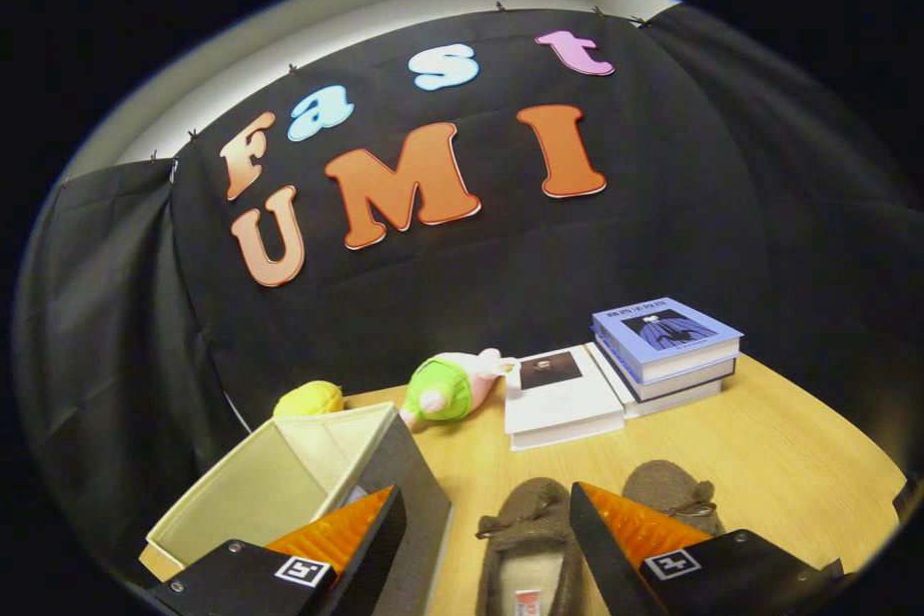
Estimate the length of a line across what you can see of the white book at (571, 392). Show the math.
Physical span ≈ 15.9 cm
Endpoints: (505, 407), (610, 384)
Span in pixels = √((610 - 505)² + (407 - 384)²) = 107 px
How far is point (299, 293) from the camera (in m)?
0.798
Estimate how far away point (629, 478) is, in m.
0.259
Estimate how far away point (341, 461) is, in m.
0.334
